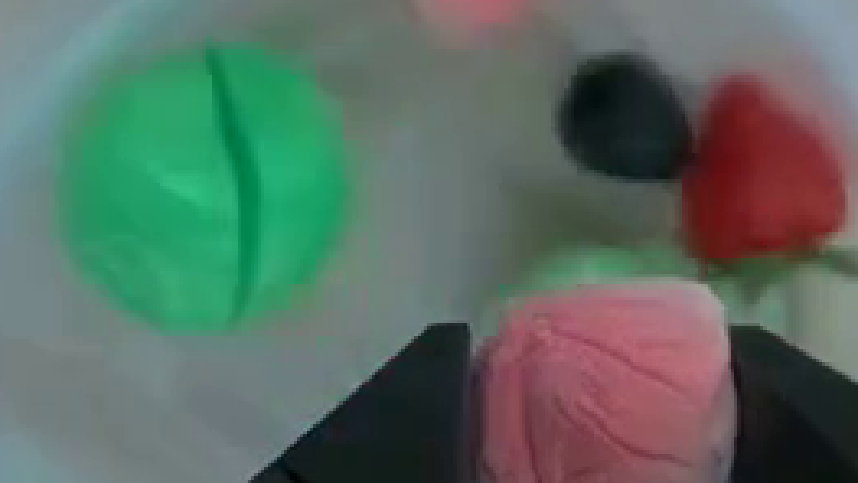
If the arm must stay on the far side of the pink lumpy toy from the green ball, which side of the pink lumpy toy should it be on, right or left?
right

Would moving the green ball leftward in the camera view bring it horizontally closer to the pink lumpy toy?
no

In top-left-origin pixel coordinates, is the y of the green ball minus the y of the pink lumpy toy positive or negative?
negative

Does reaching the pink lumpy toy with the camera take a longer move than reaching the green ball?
no

